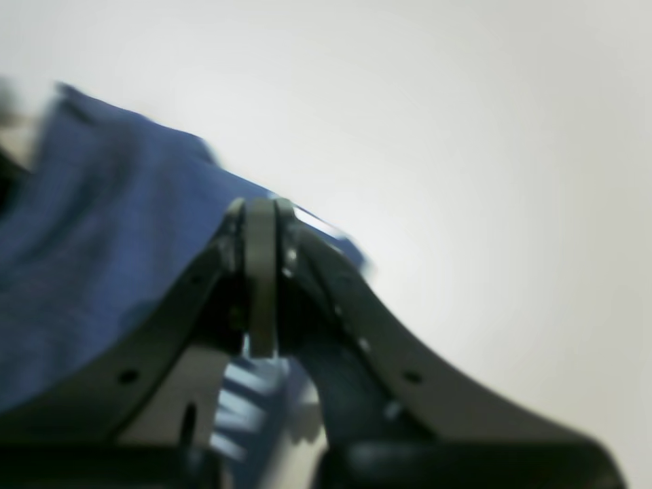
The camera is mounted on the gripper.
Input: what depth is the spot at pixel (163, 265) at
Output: Roughly 213 mm.
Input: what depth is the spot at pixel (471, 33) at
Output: Roughly 271 mm.
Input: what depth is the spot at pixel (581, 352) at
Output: Roughly 252 mm.
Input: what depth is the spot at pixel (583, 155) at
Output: Roughly 271 mm.
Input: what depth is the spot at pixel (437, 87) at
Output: Roughly 261 mm.
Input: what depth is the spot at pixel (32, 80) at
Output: Roughly 222 mm.
